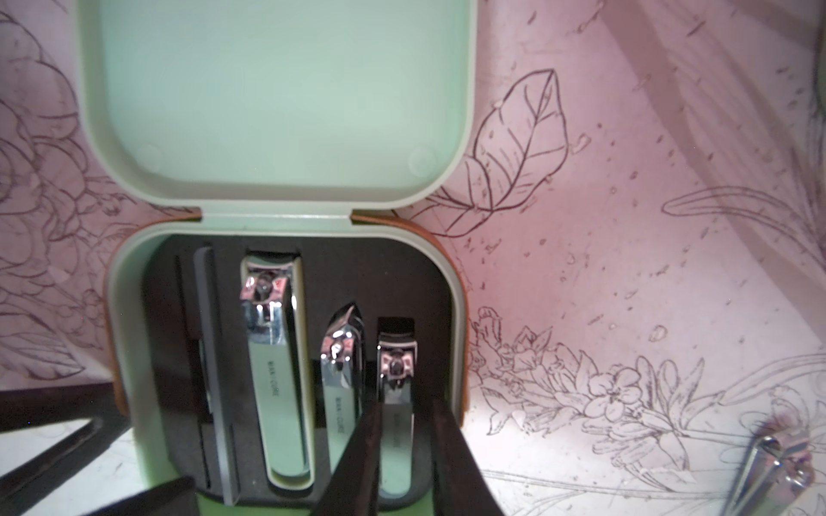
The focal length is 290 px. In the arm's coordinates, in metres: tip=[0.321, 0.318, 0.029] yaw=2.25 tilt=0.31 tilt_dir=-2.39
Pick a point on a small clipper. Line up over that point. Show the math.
Small clipper: pixel (395, 357)
Going straight down, the gripper lands at: (408, 417)
Error right in the image: about -0.004 m
Error up in the image: about 0.020 m
Image right, in the arm's axes = (cos(yaw), sin(yaw)) = (cos(2.25), sin(2.25)) = (-0.628, 0.778)
Image up, in the arm's axes = (-sin(yaw), cos(yaw)) = (-0.778, -0.628)
Move = error right * image right + error up * image up = -0.004 * (-0.628, 0.778) + 0.020 * (-0.778, -0.628) = (-0.013, -0.016) m
Goal = tip + move = (0.321, 0.318) + (-0.013, -0.016) = (0.308, 0.302) m
Length of the move = sqrt((-0.013)^2 + (-0.016)^2) = 0.021 m
Already lined up (within 0.02 m)? 0.021 >= 0.02, so no
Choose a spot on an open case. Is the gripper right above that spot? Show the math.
Open case: pixel (123, 321)
Going straight down, the gripper lands at: (408, 417)
Error right in the image: about -0.087 m
Error up in the image: about 0.031 m
Image right, in the arm's axes = (cos(yaw), sin(yaw)) = (cos(2.25), sin(2.25)) = (-0.628, 0.778)
Image up, in the arm's axes = (-sin(yaw), cos(yaw)) = (-0.778, -0.628)
Move = error right * image right + error up * image up = -0.087 * (-0.628, 0.778) + 0.031 * (-0.778, -0.628) = (0.031, -0.087) m
Goal = tip + move = (0.321, 0.318) + (0.031, -0.087) = (0.352, 0.231) m
Length of the move = sqrt(0.031^2 + (-0.087)^2) = 0.092 m
Lined up (within 0.02 m)? 0.092 >= 0.02, so no
